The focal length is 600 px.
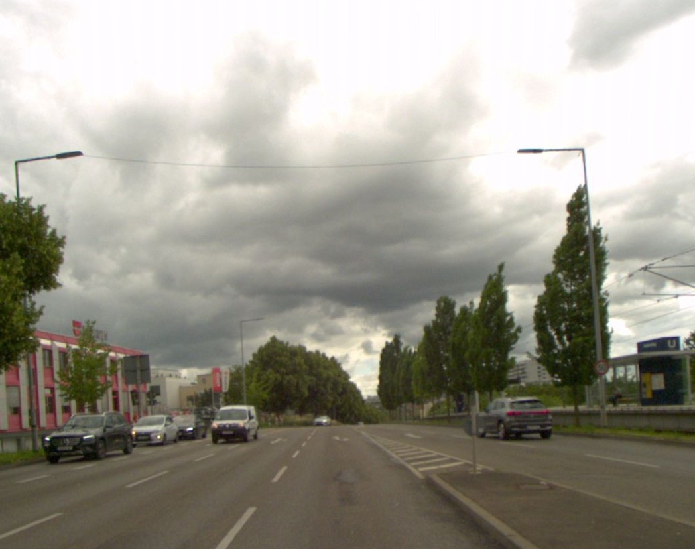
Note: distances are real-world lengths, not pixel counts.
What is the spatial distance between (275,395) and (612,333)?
52568mm

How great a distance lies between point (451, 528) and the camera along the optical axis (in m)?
7.36

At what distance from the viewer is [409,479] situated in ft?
39.5

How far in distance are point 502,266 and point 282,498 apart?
30.4 meters

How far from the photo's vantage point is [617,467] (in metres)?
13.0

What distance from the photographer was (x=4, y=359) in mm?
19459

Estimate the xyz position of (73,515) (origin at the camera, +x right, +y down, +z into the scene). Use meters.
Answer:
(-4.43, 3.84, 9.02)

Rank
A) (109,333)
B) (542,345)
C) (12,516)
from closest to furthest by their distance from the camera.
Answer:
(12,516) < (542,345) < (109,333)

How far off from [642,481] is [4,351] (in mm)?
18413

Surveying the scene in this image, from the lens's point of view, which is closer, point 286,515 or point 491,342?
point 286,515

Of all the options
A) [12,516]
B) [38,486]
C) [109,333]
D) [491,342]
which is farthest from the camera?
[109,333]

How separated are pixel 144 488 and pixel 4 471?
854cm

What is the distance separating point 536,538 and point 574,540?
0.38 m

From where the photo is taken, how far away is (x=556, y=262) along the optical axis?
91.5 ft

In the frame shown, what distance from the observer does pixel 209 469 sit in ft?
51.2

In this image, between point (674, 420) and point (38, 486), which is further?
point (674, 420)

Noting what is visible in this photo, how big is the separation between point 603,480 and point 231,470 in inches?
351

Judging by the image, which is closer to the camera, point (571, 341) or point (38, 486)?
point (38, 486)

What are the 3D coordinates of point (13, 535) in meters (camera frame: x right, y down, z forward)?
(-4.63, 3.55, 7.65)

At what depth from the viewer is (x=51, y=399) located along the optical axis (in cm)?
4573

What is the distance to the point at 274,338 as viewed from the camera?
77.0m

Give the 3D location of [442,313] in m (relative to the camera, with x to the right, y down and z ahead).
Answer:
(7.40, 3.29, 48.29)

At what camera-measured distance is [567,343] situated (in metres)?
27.2
